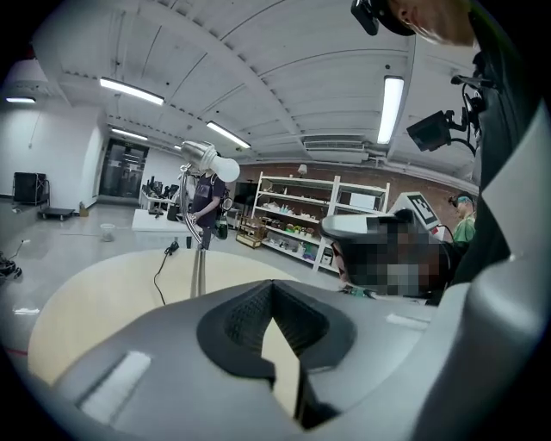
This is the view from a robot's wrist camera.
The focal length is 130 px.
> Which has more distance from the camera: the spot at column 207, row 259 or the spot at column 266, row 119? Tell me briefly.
The spot at column 266, row 119.
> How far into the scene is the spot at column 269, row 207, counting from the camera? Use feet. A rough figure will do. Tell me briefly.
Somewhere near 12 ft.
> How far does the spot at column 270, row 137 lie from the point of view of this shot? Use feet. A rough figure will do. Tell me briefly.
It's about 10 ft away.
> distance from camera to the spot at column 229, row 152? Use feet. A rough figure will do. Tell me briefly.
16 ft.
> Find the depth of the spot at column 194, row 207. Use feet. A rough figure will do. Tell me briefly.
Roughly 5 ft.
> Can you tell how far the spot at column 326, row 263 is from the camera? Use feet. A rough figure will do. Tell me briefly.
I'd estimate 8 ft.
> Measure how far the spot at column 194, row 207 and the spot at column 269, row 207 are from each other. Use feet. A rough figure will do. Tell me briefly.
8 ft
